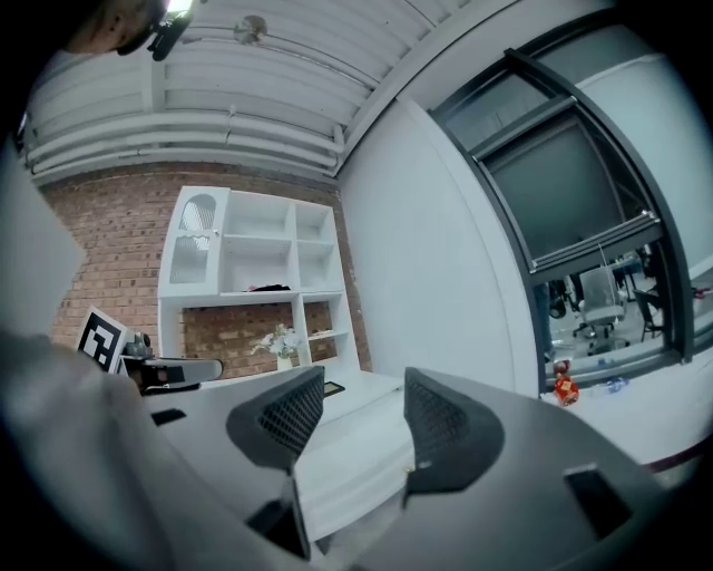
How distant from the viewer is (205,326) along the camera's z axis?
2.557ft

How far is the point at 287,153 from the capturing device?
1144 millimetres

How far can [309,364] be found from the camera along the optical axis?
804 mm

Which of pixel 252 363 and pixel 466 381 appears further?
pixel 252 363

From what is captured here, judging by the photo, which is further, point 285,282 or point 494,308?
point 285,282

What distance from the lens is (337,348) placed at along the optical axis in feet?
3.664

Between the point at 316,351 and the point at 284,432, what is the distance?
1.162m

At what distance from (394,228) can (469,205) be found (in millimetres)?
506

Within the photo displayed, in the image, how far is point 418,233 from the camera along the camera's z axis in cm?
95.3

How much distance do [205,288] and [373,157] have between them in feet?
5.008

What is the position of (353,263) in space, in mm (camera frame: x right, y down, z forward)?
(-49, -194, 1508)

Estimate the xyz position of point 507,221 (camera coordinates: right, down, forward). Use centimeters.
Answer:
(79.9, -34.4, 70.1)

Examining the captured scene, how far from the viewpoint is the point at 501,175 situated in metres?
0.750

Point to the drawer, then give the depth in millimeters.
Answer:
[369,441], 363 millimeters

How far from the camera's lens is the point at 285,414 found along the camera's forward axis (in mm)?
67

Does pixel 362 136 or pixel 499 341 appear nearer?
pixel 499 341

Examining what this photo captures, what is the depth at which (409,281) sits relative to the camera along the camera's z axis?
1020mm

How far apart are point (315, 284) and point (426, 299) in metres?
0.758
